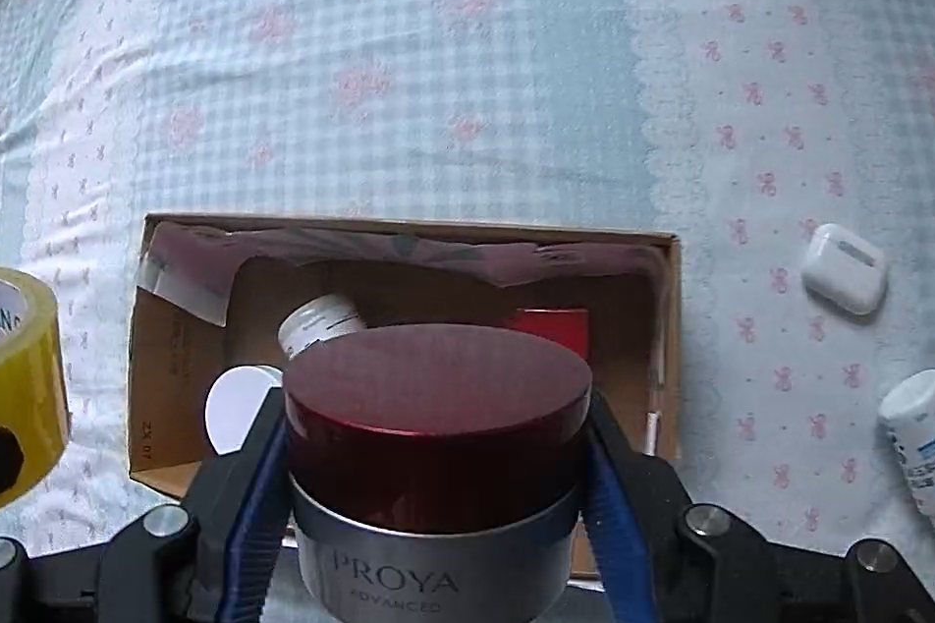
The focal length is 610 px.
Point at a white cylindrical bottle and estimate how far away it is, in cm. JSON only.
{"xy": [323, 317], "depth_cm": 36.4}
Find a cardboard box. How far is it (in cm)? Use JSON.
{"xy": [220, 282], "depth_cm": 41.6}
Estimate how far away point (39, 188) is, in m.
0.549
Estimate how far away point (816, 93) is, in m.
0.335
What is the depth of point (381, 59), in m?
0.437
